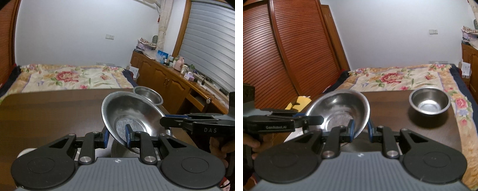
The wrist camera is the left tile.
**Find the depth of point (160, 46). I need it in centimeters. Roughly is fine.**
182cm

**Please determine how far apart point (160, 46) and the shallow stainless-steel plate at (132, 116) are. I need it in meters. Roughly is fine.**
2.11m

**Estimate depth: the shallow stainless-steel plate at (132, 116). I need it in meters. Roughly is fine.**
0.20m

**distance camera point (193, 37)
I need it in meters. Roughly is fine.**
1.28m

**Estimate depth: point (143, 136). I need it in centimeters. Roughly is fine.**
9cm

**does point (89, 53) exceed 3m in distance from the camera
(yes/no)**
No

